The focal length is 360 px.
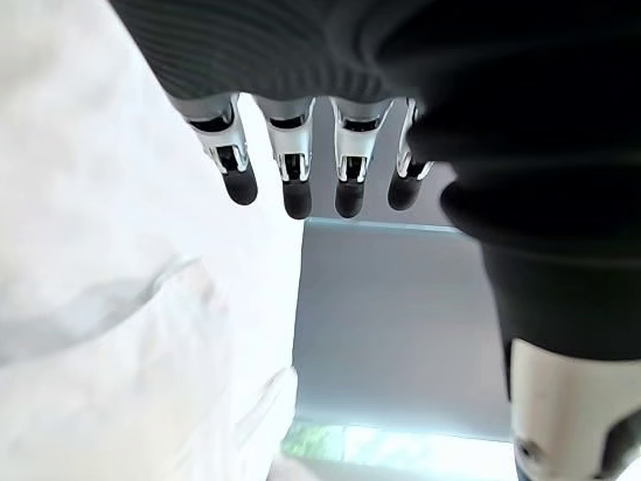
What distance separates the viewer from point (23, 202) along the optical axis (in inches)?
7.03

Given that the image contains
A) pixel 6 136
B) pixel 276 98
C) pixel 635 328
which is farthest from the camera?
pixel 6 136

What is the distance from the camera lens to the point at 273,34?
6.9 centimetres

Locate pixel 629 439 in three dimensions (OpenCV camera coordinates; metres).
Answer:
(0.057, 0.037, 0.064)

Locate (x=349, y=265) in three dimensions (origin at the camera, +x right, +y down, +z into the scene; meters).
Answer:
(0.095, 0.083, 1.180)

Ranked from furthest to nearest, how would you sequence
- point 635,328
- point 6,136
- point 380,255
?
point 380,255
point 6,136
point 635,328

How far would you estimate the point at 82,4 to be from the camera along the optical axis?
0.640 feet

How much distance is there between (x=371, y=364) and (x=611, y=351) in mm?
1207

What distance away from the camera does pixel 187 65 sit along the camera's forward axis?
0.271 ft

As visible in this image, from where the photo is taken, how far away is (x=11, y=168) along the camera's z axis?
17.2 centimetres

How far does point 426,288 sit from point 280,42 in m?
1.18

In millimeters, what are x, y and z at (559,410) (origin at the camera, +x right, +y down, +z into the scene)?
(46, 32, 67)

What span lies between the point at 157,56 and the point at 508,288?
0.276ft

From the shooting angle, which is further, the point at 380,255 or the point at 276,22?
the point at 380,255

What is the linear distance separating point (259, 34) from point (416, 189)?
120mm

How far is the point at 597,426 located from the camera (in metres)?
0.07

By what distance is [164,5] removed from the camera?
0.07 m

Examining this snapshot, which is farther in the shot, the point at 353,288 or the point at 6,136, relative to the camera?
the point at 353,288

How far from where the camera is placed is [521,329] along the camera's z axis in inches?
2.63

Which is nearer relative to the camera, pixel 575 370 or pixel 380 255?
pixel 575 370

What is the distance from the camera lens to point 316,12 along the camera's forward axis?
2.38 inches

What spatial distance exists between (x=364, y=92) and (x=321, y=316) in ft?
3.73

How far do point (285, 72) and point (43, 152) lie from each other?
0.17 meters
